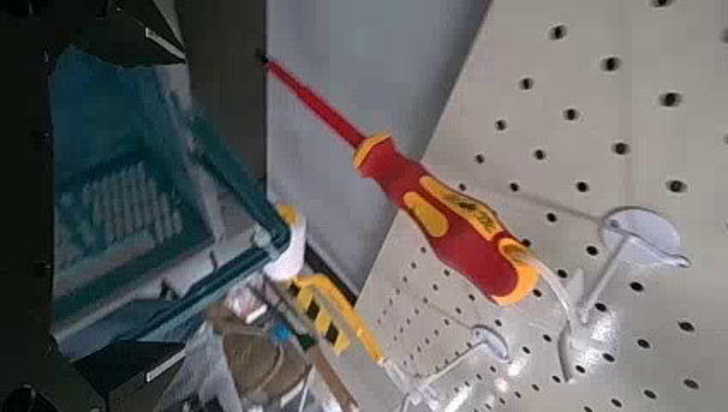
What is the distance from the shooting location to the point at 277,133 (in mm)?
508

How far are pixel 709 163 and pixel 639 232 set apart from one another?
45 millimetres

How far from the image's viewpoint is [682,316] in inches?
7.73

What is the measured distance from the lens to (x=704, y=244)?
0.571 feet

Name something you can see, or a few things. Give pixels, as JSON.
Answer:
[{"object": "crate", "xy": [121, 206]}]

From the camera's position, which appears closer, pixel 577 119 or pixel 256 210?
pixel 577 119

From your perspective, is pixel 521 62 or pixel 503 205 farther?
pixel 503 205

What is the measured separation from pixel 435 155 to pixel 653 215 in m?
0.136

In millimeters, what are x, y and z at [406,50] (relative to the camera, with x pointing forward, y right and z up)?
(285, 30, 123)

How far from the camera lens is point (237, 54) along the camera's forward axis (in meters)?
0.422

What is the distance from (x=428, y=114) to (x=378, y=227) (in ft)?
0.549

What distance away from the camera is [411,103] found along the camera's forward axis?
306 millimetres

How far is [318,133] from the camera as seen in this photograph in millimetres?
433

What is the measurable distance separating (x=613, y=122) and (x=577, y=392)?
20.8 cm

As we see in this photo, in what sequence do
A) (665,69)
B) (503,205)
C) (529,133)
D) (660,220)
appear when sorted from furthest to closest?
(503,205) → (529,133) → (660,220) → (665,69)

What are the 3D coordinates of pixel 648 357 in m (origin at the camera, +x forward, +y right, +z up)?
(0.222, 0.169, -0.089)

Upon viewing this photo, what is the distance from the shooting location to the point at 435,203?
6.39 inches

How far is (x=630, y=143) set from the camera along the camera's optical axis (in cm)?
17.7
